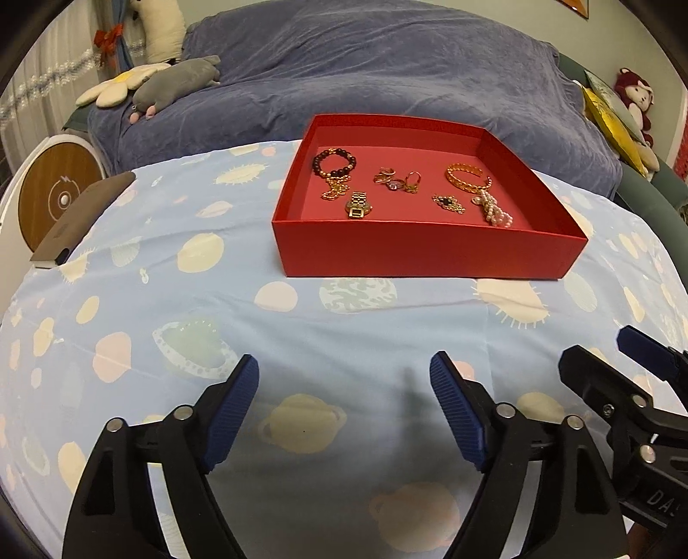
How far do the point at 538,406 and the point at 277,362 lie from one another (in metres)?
0.16

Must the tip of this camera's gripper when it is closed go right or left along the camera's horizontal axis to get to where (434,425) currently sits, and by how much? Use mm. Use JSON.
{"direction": "right", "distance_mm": 47}

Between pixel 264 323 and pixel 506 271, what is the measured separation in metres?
0.18

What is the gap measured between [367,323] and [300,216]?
117 millimetres

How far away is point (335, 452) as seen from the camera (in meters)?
0.12

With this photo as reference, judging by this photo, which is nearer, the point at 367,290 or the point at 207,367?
the point at 207,367

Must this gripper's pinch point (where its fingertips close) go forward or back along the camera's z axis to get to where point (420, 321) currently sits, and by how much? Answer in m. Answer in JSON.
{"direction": "forward", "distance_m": 0.033}

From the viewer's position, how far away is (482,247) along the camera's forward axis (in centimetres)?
15.9

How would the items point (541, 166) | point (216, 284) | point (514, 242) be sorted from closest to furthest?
point (514, 242)
point (216, 284)
point (541, 166)

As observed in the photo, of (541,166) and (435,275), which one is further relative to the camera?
(541,166)

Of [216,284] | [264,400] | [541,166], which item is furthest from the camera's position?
[541,166]

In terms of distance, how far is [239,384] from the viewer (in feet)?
0.30

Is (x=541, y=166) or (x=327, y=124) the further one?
(x=541, y=166)

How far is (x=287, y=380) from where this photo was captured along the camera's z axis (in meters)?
0.14

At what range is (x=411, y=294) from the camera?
178mm

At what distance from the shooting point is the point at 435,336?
0.16m

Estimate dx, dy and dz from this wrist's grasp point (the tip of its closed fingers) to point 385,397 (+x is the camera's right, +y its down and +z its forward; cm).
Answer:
(2.1, 2.4, 0.4)

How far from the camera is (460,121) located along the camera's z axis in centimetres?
62.2

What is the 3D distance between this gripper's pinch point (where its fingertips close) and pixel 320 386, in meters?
0.02

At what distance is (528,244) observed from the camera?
15.4 centimetres

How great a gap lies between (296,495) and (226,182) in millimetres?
309

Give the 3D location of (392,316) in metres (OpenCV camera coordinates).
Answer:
(0.030, 0.017, 0.166)

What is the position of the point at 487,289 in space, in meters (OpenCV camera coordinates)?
(0.107, 0.000, 0.181)

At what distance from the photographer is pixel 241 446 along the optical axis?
0.11 metres

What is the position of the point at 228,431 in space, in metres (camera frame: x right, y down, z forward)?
(-0.040, 0.048, 0.075)

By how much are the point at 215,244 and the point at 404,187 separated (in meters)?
0.19

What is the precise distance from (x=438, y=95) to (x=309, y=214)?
731 mm
